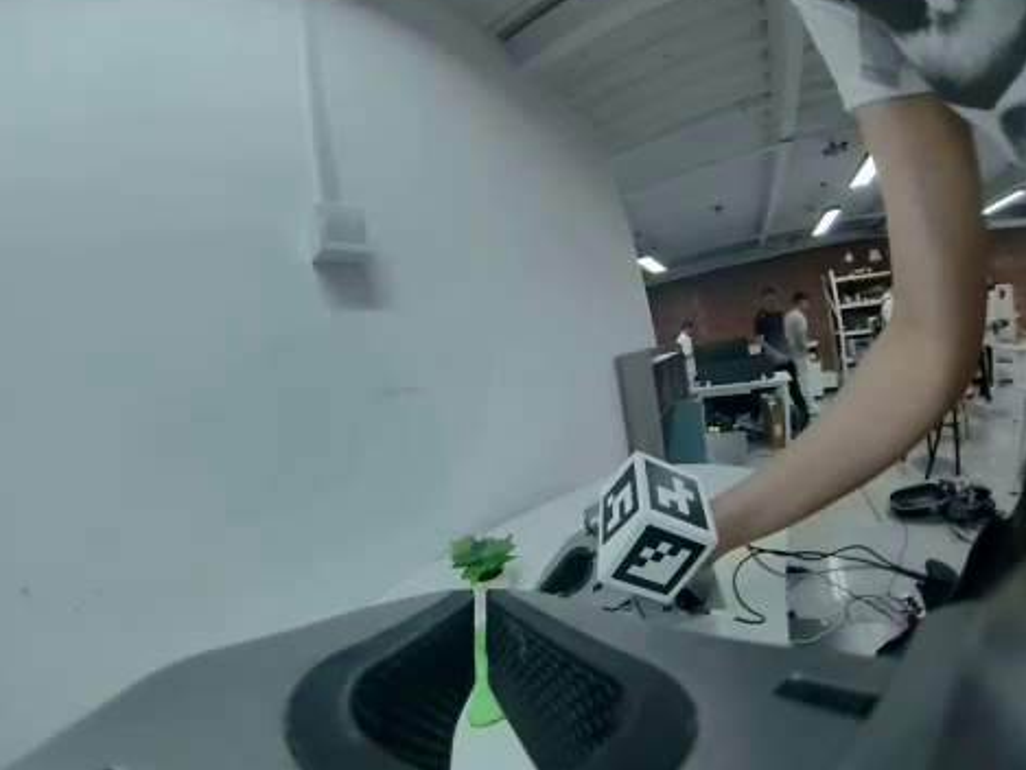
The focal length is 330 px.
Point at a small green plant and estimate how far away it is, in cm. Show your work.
Location: (482, 561)
Endpoints: (451, 560), (510, 560)
Apparent size = 510 - 451 = 59 px
True size: about 8.0 cm
Distance = focal length * true size / apparent size = 330 * 8.0 / 59 = 44.7 cm
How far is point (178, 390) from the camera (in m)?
0.322
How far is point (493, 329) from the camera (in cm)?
74.7
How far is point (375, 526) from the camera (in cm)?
50.3
